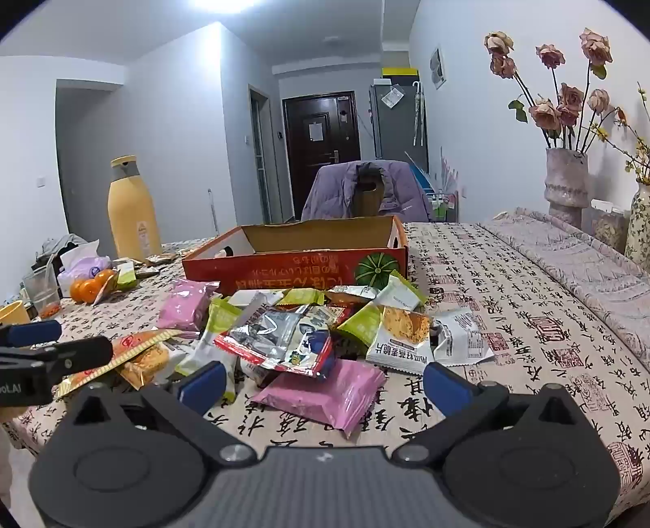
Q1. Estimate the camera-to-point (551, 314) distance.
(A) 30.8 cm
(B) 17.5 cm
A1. A

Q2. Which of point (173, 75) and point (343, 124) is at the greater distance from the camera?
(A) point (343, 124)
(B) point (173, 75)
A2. A

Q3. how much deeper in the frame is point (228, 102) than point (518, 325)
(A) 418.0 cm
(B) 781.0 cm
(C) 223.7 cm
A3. C

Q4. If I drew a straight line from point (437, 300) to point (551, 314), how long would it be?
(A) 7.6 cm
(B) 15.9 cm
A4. B

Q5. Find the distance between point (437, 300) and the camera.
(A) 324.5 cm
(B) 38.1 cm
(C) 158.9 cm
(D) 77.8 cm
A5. B

